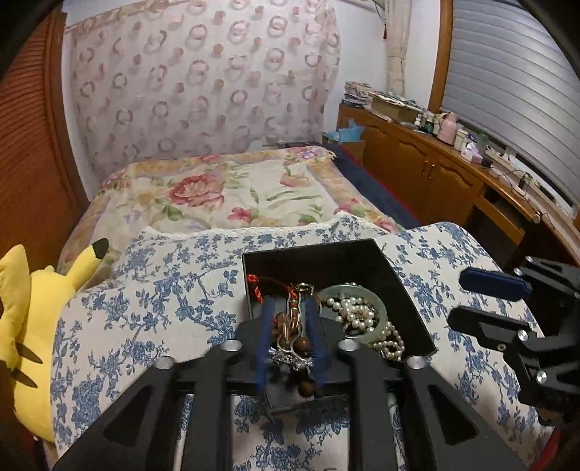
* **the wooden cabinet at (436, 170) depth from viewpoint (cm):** 114
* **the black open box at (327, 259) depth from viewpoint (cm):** 21
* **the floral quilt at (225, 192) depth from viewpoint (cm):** 89
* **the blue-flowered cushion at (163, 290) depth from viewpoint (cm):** 21
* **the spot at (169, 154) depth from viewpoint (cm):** 162
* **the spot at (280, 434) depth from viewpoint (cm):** 12
